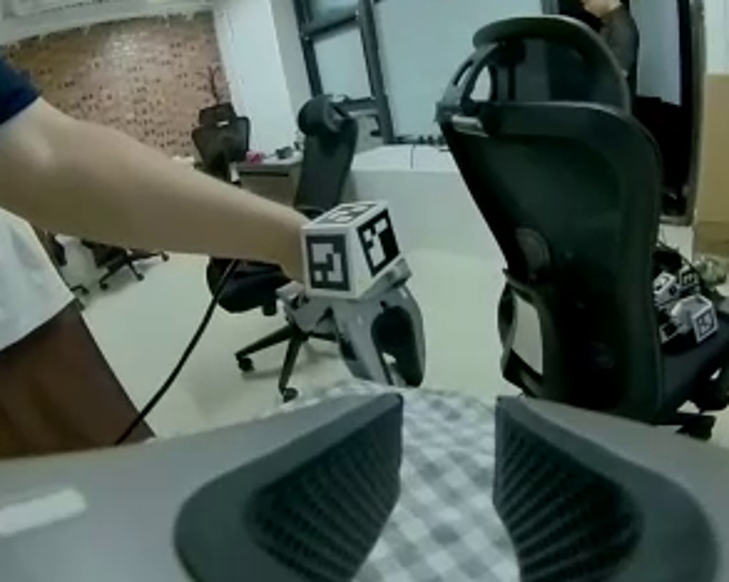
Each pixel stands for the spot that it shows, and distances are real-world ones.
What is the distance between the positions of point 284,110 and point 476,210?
8.258 ft

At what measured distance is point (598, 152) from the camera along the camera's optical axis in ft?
1.05

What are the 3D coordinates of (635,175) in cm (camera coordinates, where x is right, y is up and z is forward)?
(26.9, 10.9, 29.9)

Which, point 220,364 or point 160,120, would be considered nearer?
point 220,364

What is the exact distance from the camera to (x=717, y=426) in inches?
34.52

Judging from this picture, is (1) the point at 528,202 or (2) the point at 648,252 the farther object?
(1) the point at 528,202

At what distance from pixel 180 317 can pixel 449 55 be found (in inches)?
104.60

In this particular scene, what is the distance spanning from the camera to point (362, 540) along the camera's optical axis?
11.1 cm

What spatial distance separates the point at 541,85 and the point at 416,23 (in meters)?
2.75

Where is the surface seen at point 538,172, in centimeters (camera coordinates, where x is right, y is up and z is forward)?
(25.5, 17.1, 49.3)

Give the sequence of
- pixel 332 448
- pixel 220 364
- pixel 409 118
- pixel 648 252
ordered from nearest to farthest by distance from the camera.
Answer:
pixel 332 448, pixel 648 252, pixel 220 364, pixel 409 118

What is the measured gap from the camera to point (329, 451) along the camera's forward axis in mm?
96

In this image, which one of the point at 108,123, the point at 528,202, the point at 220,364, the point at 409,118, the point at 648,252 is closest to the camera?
the point at 648,252

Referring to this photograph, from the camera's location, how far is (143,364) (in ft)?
6.83

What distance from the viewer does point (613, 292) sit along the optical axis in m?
0.47

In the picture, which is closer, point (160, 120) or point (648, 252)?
point (648, 252)

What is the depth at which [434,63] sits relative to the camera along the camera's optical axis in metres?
2.56

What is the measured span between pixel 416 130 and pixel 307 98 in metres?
1.38

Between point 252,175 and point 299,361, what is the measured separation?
1.52 m

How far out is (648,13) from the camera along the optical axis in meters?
1.57

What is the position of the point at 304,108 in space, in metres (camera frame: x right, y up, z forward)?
(-0.292, 0.796, 1.565)

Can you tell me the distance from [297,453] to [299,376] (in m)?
1.68

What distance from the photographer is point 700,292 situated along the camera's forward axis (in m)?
0.65
